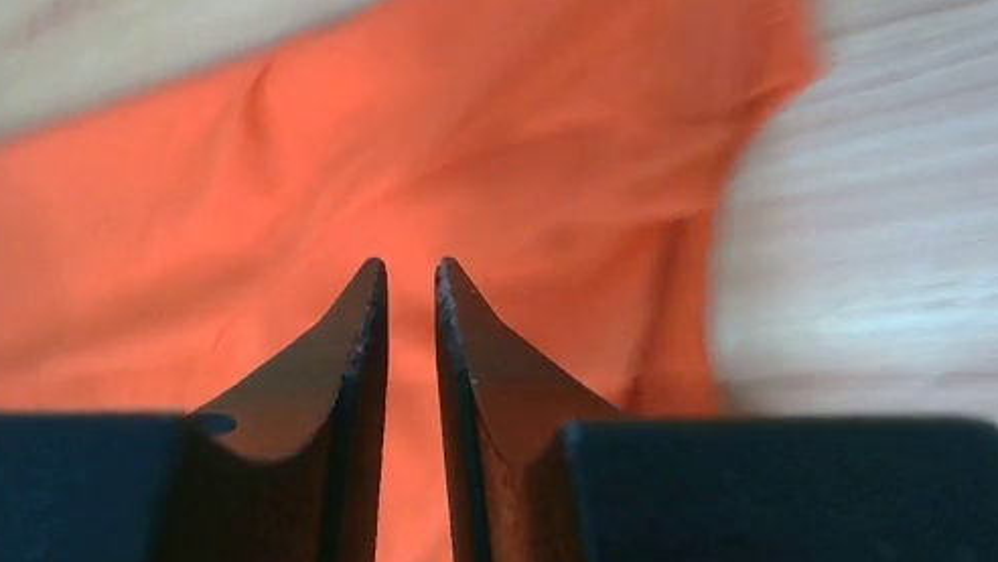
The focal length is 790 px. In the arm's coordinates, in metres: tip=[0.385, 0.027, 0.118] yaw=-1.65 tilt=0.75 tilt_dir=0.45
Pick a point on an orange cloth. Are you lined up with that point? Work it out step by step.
Orange cloth: pixel (536, 116)
Going straight down, the gripper lands at: (559, 169)
Error right in the picture ≈ -0.008 m
Error up in the picture ≈ 0.015 m
Picture right, in the arm's axes = (cos(yaw), sin(yaw)) = (cos(-1.65), sin(-1.65)) = (-0.079, -0.997)
Picture up, in the arm's axes = (-sin(yaw), cos(yaw)) = (0.997, -0.079)
Move = error right · picture right + error up · picture up = -0.008 · (-0.079, -0.997) + 0.015 · (0.997, -0.079) = (0.016, 0.007) m
Goal = tip + move = (0.385, 0.027) + (0.016, 0.007) = (0.401, 0.034) m
Length of the move = √(0.016² + 0.007²) = 0.017 m
Lined up (within 0.02 m)? 0.017 < 0.02, so yes
